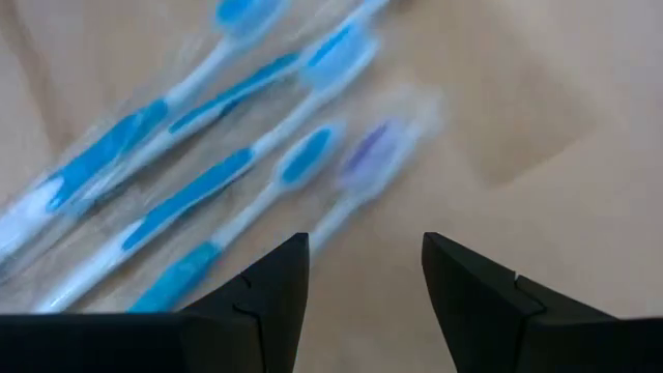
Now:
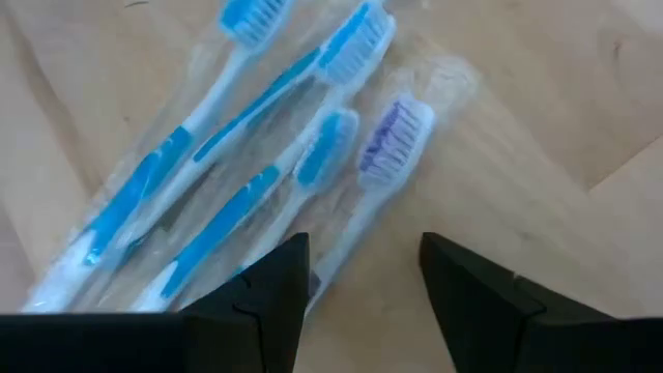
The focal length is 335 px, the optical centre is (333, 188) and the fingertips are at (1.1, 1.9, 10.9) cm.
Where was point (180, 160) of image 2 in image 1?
[157, 127]
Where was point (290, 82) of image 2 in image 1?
[273, 75]
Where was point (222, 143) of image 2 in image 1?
[199, 120]
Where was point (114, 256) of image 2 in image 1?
[81, 204]
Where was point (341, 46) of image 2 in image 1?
[326, 53]
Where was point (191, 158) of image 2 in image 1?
[167, 128]
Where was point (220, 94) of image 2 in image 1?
[201, 77]
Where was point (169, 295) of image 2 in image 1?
[129, 248]
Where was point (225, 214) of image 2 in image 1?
[198, 183]
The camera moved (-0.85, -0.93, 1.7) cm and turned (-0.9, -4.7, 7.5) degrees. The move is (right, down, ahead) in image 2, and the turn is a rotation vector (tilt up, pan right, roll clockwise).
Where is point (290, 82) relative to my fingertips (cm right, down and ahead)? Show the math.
In image 1: (273, 75)
Lens distortion: small
With the camera's turn undone = (273, 75) rotated by (0.9, 4.7, -7.5) degrees = (286, 78)
Parallax in x = 286 - 290 = -4 px, too small to triangulate
Depth ~ 12.4 cm
Right of the camera = (x - centre x) * depth / focal length = (290 - 333) * 12.4 / 335 = -1.6 cm
Down from the camera = (y - centre y) * depth / focal length = (82 - 188) * 12.4 / 335 = -3.9 cm
From the fingertips = (right, down, depth) - fingertips = (-1.6, -3.9, 12.4) - (1.1, 1.9, 10.9) = (-2.7, -5.8, 1.5) cm
Between the fingers? no
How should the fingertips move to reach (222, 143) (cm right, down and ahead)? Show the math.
In image 1: (199, 120)
Lens distortion: small, but the point shifts too little to triangulate reliably
Depth ~ 12.7 cm
Right of the camera = (x - centre x) * depth / focal length = (222 - 333) * 12.7 / 335 = -4.2 cm
Down from the camera = (y - centre y) * depth / focal length = (143 - 188) * 12.7 / 335 = -1.7 cm
From the fingertips = (right, down, depth) - fingertips = (-4.2, -1.7, 12.7) - (1.1, 1.9, 10.9) = (-5.3, -3.6, 1.8) cm
Between the fingers? no
